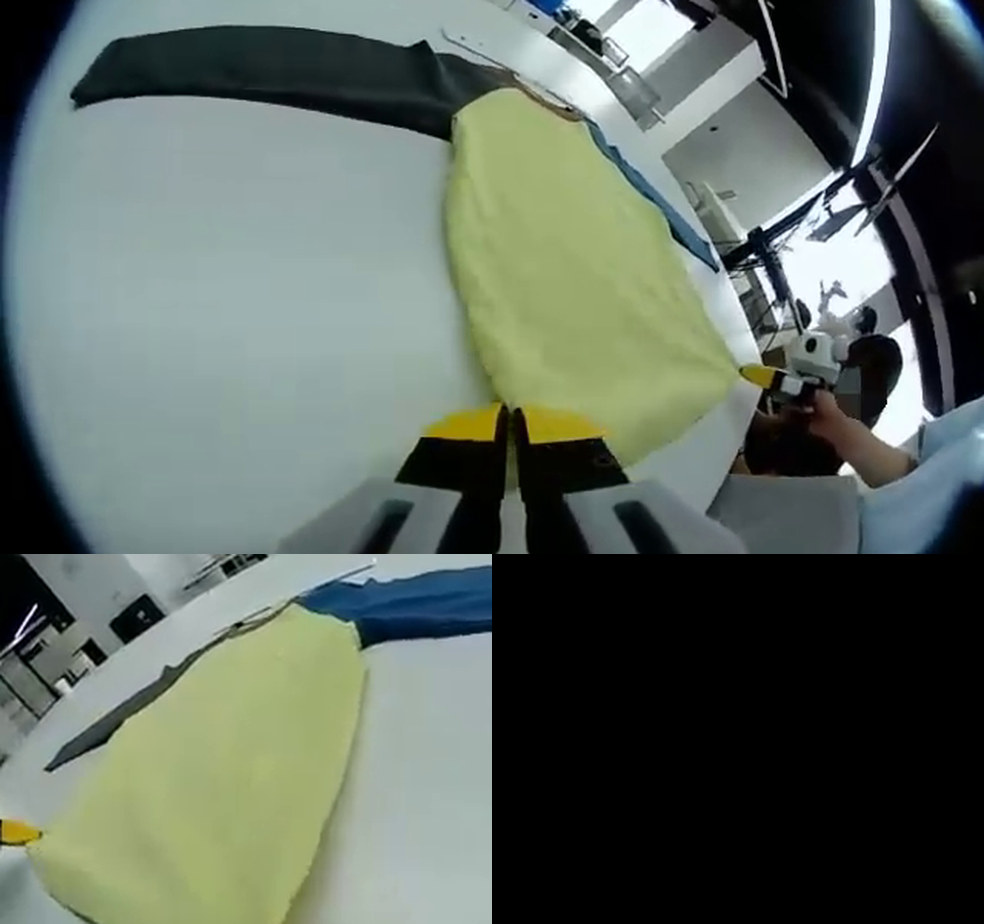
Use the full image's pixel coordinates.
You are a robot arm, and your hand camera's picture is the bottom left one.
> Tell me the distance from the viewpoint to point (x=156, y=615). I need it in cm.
276.3 cm
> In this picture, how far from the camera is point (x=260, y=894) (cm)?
14.4 cm
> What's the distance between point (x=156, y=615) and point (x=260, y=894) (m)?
2.906 m
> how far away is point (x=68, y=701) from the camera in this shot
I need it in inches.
51.4 in
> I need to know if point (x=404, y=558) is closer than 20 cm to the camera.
no
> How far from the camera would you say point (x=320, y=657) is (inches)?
10.9 in
